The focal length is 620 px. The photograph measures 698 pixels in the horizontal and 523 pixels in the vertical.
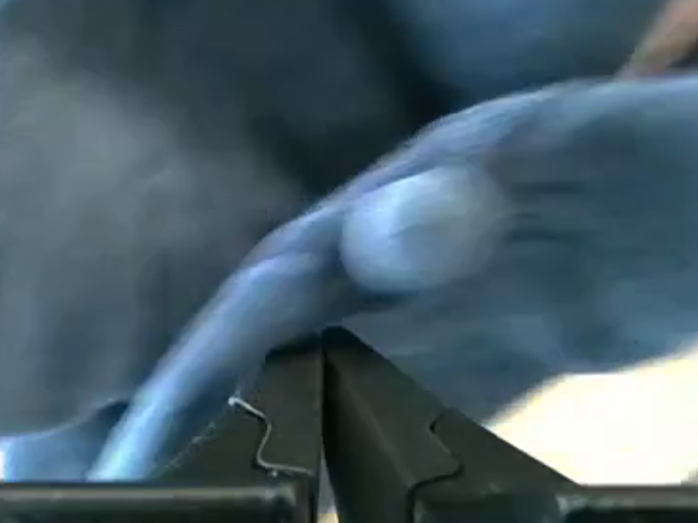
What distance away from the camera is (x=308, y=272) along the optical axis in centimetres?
9.2

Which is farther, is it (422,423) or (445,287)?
(445,287)

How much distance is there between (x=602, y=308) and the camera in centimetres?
11.6

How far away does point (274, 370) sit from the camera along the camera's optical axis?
0.281 ft

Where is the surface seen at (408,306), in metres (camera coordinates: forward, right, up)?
(0.101, 0.009, -0.007)

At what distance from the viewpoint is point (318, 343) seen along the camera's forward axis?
0.319 feet

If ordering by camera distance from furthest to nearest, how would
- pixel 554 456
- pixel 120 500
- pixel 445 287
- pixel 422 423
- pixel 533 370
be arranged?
pixel 554 456 > pixel 533 370 > pixel 445 287 > pixel 422 423 > pixel 120 500

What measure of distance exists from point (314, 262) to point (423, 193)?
0.02 meters

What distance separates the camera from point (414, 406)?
7.7 cm

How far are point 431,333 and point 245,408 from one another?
45mm

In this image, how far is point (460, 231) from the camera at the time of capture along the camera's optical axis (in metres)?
0.09

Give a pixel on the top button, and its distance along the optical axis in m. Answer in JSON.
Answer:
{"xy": [420, 227], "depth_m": 0.088}

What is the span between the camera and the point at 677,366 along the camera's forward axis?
1.004ft

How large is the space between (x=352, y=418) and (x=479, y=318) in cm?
3.9

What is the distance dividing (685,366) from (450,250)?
262 millimetres

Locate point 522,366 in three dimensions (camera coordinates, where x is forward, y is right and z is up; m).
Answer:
(0.120, 0.031, -0.019)

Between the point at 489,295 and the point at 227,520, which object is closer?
the point at 227,520

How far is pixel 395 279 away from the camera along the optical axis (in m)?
0.09
